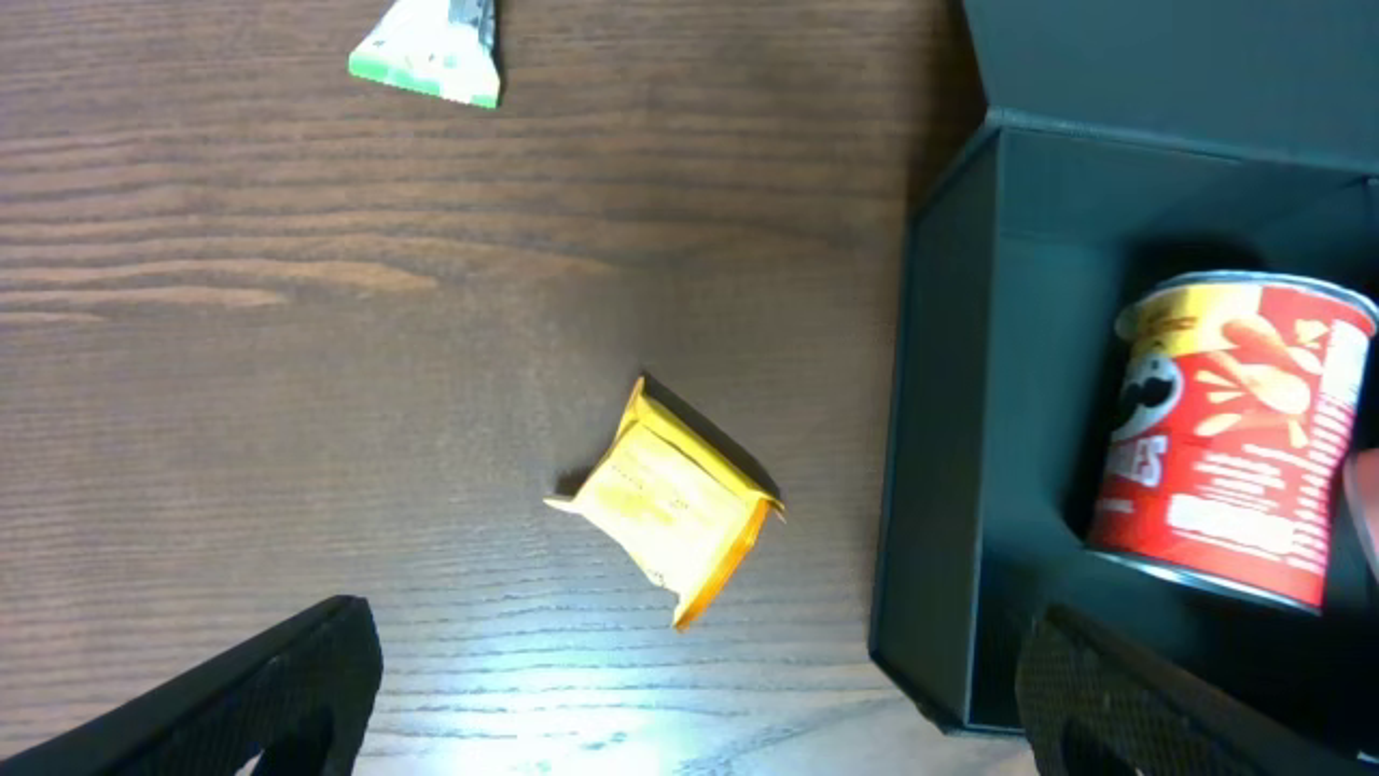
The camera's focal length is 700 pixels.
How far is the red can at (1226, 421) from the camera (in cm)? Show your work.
Physical size: about 10.5 cm
Edge pixels: (1193, 584), (1257, 274)
Apparent size = sqrt((1257 - 1193)^2 + (584 - 274)^2) = 317 px
Distance from the camera = focal length * physical size / apparent size = 700 * 10.5 / 317 = 23.2 cm
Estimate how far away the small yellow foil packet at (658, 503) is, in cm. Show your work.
Physical size: about 6.2 cm
Edge pixels: (604, 454), (733, 569)
Apparent size = sqrt((733 - 604)^2 + (569 - 454)^2) = 173 px
Distance from the camera = focal length * physical size / apparent size = 700 * 6.2 / 173 = 25.1 cm
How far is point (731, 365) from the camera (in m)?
0.285
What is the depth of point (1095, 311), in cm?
28.9
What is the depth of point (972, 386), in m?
0.214
